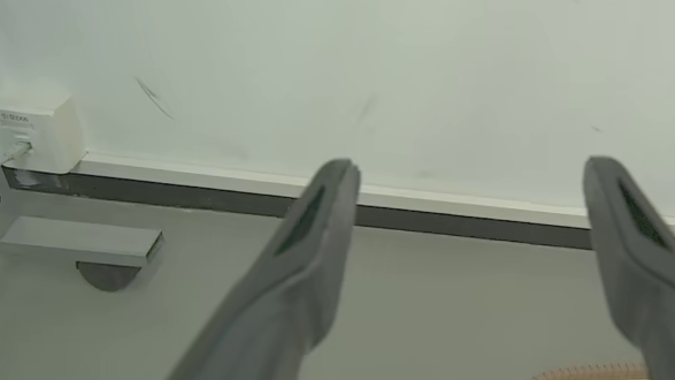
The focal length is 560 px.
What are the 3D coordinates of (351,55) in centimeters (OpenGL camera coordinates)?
(1.6, 15.6, -65.2)

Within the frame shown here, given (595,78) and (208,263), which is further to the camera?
(208,263)

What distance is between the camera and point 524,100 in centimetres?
63.9

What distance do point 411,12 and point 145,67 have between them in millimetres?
333

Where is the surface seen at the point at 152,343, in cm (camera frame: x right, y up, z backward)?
(-19.8, -16.7, -69.1)

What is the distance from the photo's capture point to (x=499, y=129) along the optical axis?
672 millimetres

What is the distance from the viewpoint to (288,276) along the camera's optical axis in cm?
8.4

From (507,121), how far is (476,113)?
4.0cm

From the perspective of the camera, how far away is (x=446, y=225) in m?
0.780

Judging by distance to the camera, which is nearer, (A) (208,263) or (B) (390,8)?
(B) (390,8)

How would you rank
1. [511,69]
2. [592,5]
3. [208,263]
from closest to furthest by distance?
[592,5] → [511,69] → [208,263]

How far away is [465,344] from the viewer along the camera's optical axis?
2.162 feet

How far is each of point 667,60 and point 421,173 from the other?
1.103 ft

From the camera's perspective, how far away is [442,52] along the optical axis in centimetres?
62.4

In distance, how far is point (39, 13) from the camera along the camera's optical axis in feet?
2.319

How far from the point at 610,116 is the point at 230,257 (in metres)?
0.513

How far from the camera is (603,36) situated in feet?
1.859

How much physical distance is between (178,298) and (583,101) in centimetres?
53.9

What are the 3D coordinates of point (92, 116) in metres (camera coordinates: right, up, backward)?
(-0.309, 0.097, -0.790)

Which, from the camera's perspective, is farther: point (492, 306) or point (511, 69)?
point (492, 306)

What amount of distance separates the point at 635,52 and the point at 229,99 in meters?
0.491

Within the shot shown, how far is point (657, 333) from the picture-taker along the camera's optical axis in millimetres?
72

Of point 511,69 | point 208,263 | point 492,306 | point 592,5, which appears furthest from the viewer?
point 208,263
